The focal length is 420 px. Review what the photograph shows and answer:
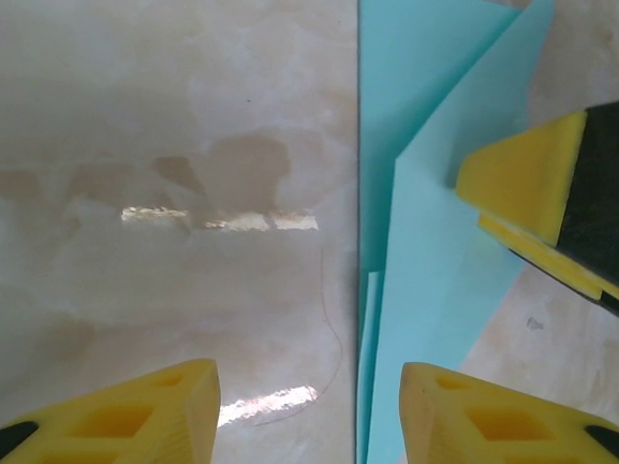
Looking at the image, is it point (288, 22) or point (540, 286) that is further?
point (540, 286)

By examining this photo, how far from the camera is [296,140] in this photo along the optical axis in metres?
0.130

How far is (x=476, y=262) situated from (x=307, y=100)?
0.100 meters

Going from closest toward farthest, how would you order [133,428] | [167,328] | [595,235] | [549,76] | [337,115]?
[133,428]
[595,235]
[167,328]
[337,115]
[549,76]

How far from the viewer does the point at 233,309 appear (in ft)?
0.405

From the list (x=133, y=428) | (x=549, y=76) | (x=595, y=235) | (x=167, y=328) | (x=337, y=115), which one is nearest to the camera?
(x=133, y=428)

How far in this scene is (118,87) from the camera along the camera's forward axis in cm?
10.4

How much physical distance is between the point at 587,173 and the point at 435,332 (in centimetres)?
9.0

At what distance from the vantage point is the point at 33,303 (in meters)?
0.098

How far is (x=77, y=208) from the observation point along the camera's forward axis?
10.1 cm

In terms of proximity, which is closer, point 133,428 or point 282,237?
point 133,428

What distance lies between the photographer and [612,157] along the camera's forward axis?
0.092m

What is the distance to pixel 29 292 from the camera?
97mm

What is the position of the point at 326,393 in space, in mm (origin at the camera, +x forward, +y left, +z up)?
(142, -6, -54)

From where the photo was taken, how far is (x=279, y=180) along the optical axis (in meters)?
0.128

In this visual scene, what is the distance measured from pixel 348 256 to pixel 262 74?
0.064 m

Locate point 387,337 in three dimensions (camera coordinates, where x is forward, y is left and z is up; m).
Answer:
(0.154, -0.028, -0.038)

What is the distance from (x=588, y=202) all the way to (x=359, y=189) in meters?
0.067

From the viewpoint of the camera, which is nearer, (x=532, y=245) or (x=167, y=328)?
(x=167, y=328)

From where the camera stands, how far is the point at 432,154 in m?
0.158

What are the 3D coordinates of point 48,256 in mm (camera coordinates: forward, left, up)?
(99, 62, -6)

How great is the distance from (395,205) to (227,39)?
7.7 centimetres
